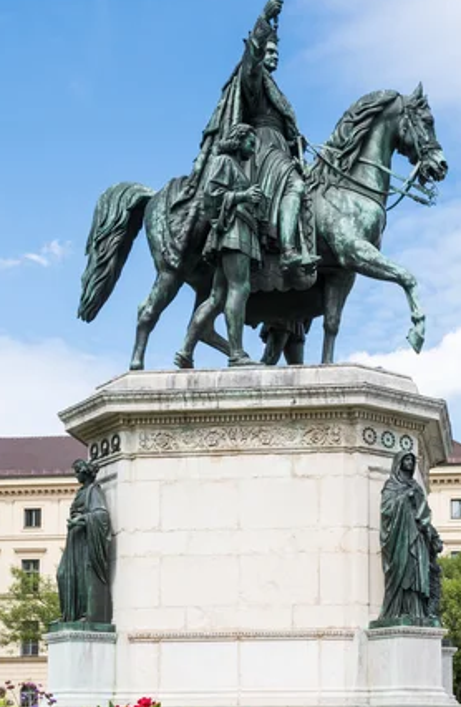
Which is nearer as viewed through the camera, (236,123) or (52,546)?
(236,123)

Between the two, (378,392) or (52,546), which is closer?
(378,392)

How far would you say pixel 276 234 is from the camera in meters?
17.4

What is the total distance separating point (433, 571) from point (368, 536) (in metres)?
1.09

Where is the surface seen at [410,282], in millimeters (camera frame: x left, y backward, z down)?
(-2130, -17140, -833)

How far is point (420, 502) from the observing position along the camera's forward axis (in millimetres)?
16164

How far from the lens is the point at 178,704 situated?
51.5ft

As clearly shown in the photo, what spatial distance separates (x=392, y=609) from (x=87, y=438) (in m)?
4.46

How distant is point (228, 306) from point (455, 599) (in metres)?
46.5

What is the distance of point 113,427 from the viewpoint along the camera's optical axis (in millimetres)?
16980

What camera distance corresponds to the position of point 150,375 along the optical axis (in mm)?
16784

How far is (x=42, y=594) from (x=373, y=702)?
159 ft

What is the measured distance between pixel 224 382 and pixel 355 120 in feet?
13.2

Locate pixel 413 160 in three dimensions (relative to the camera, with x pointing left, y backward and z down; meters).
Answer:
(-2.32, -18.39, -2.45)

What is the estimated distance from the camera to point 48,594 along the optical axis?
61.2m

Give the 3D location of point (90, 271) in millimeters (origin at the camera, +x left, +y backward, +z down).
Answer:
(1830, -18856, -1072)

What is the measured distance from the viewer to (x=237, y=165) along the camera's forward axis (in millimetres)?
17620

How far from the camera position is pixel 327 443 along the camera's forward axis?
16355mm

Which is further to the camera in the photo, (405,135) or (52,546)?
(52,546)

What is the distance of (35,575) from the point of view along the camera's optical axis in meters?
63.9

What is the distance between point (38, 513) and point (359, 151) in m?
63.3
